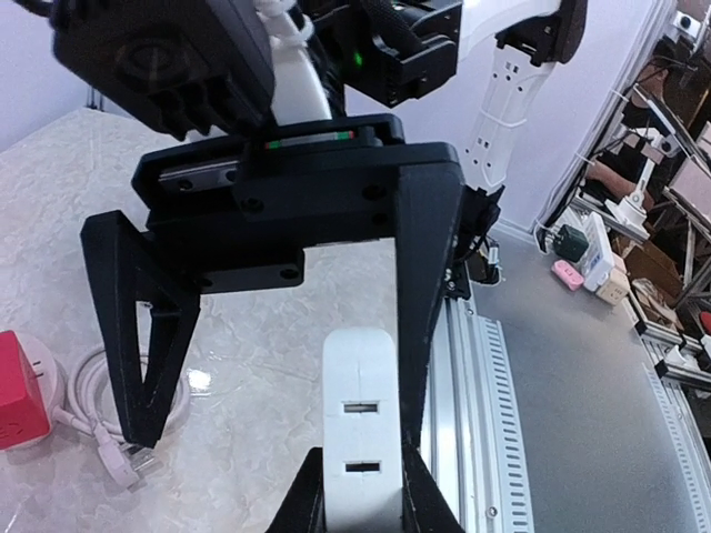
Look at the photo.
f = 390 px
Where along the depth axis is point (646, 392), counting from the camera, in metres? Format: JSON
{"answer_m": 0.518}
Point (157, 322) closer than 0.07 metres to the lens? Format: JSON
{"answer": false}
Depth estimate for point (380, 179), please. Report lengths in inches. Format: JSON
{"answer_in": 4.6}
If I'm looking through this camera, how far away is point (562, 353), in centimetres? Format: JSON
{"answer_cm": 52.3}
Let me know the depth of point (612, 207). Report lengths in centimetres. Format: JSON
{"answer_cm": 114.7}
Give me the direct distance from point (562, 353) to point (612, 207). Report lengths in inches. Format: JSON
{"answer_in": 36.0}
